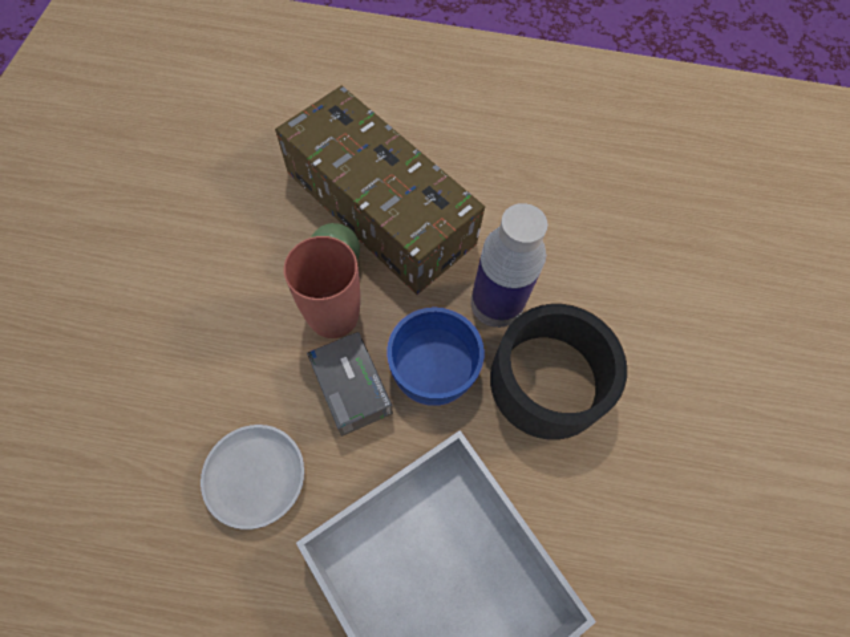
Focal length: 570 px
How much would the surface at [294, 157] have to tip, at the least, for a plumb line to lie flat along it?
Around 1°.
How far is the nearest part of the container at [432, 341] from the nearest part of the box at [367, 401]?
Around 0.9 cm.
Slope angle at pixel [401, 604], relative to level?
Around 0°.
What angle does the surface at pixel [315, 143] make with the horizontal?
Around 0°.
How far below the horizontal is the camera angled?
Around 66°.
